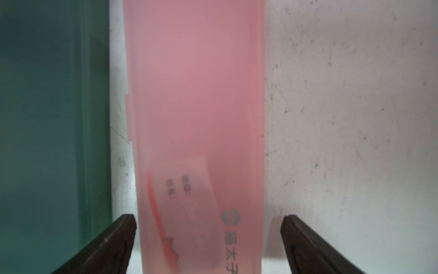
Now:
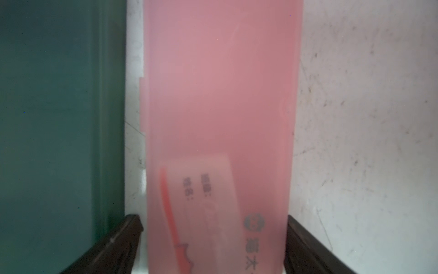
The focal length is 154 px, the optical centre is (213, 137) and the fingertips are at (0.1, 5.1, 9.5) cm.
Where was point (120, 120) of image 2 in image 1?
[105, 125]
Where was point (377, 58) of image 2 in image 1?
[335, 69]
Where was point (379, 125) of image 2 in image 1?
[338, 131]
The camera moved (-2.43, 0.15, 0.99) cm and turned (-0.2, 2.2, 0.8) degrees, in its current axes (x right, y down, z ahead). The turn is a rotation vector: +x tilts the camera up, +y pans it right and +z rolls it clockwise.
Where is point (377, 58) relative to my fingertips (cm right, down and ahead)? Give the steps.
Match in image 1: (335, 69)
Lens distortion: small
Corrected for the turn = (335, 69) rotated by (0.2, -2.2, -0.8) degrees = (325, 69)
Disparity in x = 325 - 377 = -52 px
Pixels from centre = 325 - 213 = 112 px
Depth = (focal length * move right - pixels from centre * move ahead) / disparity = (154 * (-2.43) - 112 * 0.99) / (-52) = (-374.22 - 110.88) / (-52) = -485.1 / (-52) = 9.3 cm
Right of the camera: about 10.0 cm
Down from the camera: about -4.5 cm
Offset = (right, down, depth) - fingertips = (10.0, -4.5, 9.3) - (0.1, 5.1, 9.5) = (9.9, -9.6, -0.2) cm
Is that point where the fingertips would close? no
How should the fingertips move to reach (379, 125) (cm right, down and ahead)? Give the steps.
Match in image 1: (338, 131)
Lens distortion: small
Corrected for the turn = (338, 131) rotated by (0.2, -2.2, -0.8) degrees = (328, 129)
Disparity in x = 328 - 379 = -51 px
Pixels from centre = 328 - 213 = 115 px
Depth = (focal length * move right - pixels from centre * move ahead) / disparity = (154 * (-2.43) - 115 * 0.99) / (-51) = (-374.22 - 113.85) / (-51) = -488.07 / (-51) = 9.6 cm
Right of the camera = (x - centre x) * depth / focal length = (379 - 213) * 9.6 / 154 = 10.3 cm
Down from the camera = (y - centre y) * depth / focal length = (125 - 137) * 9.6 / 154 = -0.7 cm
Offset = (right, down, depth) - fingertips = (10.3, -0.7, 9.6) - (0.1, 5.1, 9.5) = (10.2, -5.8, 0.1) cm
Is that point where the fingertips would close? no
